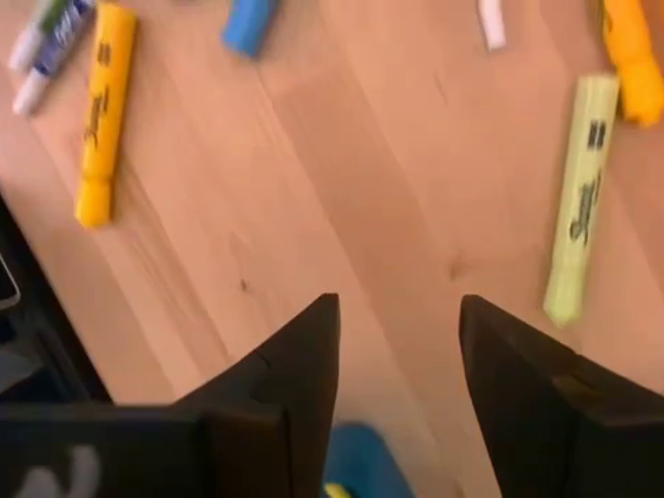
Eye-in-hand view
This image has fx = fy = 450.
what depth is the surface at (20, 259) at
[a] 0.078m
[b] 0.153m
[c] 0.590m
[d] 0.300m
d
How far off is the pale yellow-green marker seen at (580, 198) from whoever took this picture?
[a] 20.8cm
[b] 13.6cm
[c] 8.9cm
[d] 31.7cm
a
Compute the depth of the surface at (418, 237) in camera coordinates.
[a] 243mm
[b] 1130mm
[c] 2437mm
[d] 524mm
a
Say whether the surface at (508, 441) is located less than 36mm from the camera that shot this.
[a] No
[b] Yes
a
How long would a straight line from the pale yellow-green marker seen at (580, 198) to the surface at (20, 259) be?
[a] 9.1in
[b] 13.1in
b
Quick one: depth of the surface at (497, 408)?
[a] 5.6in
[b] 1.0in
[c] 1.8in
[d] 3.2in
d
